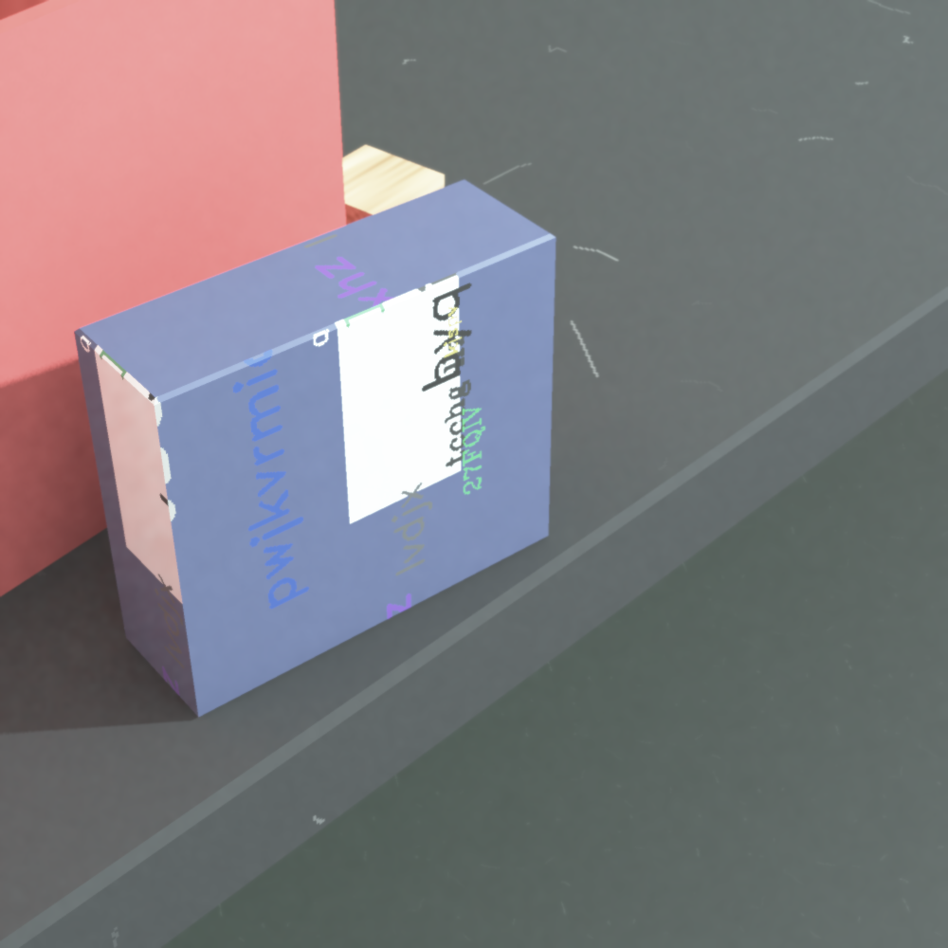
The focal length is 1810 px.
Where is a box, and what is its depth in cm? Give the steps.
Location: (323, 436)
Opposite edges: (108, 533), (552, 362)
Size in the image = √((552 − 108)² + (533 − 362)²) = 476 px
Physical size ≈ 9.6 cm
Distance = focal length × physical size / size in the image = 1810 × 9.6 / 476 = 36.5 cm
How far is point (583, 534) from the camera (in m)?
0.404
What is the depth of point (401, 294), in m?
0.337
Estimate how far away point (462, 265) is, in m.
0.345
